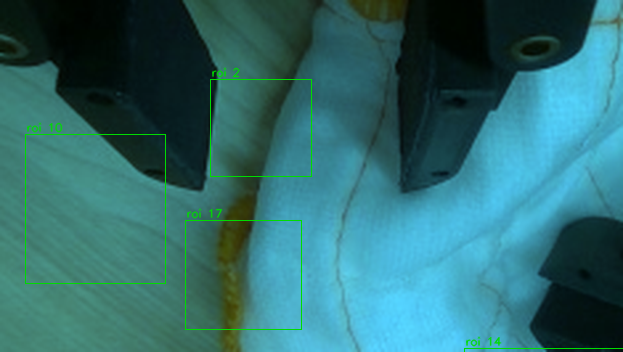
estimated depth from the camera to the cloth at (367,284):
11.5 cm.
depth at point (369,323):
11.6 cm.
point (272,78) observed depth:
12.5 cm.
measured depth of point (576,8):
5.7 cm.
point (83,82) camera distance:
7.1 cm.
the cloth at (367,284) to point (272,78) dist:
4.8 cm.
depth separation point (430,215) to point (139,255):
4.2 cm.
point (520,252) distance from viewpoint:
15.8 cm.
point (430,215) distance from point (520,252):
7.0 cm.
